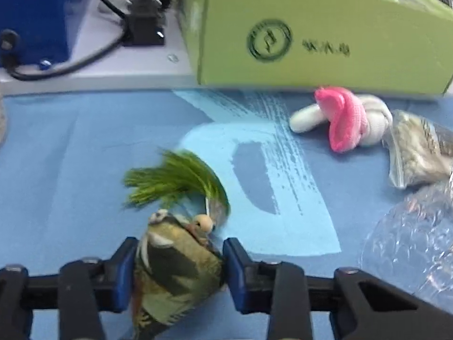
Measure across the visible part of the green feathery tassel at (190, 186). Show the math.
Physical size ≈ 6.2 cm
Endpoints: (128, 170), (227, 196)
Size in the image = √((227 - 128)² + (196 - 170)²) = 102 px
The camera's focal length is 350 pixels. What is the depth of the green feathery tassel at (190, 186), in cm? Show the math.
Distance = focal length × physical size / size in the image = 350 × 6.2 / 102 = 21.3 cm
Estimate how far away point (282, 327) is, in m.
0.067
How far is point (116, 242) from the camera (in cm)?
18.0
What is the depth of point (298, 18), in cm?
23.1
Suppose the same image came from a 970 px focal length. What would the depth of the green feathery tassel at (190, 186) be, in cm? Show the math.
Distance = focal length × physical size / size in the image = 970 × 6.2 / 102 = 59.0 cm
